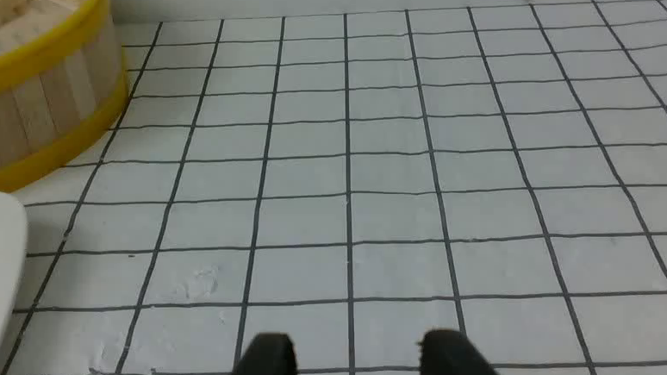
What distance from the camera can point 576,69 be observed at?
0.498m

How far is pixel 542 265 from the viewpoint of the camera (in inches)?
13.63

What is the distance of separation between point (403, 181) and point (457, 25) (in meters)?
0.198

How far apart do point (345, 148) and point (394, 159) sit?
0.028 m

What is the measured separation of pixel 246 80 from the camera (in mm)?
498

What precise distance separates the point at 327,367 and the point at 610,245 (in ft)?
0.476

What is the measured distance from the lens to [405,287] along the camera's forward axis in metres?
0.337

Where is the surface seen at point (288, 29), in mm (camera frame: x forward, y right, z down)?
(562, -33, -114)

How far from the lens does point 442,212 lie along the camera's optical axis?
1.245 ft

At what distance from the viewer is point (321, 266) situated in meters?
0.348

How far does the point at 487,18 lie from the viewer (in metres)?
0.566

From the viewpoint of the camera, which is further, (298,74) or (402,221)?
(298,74)

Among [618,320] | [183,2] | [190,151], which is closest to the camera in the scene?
[618,320]

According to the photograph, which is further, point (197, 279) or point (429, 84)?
point (429, 84)

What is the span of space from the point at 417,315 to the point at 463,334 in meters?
0.021

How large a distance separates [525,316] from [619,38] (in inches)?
11.14

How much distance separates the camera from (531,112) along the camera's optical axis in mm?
456

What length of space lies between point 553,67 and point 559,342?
0.793 feet

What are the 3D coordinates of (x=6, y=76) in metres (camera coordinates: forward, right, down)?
(0.378, -0.159, -0.054)

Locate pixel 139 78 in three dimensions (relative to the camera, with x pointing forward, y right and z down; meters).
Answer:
(0.505, -0.126, -0.071)

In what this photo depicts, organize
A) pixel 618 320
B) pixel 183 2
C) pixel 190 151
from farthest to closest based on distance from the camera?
pixel 183 2 → pixel 190 151 → pixel 618 320

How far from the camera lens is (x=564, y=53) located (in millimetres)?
516

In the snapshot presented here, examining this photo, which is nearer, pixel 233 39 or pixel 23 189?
pixel 23 189
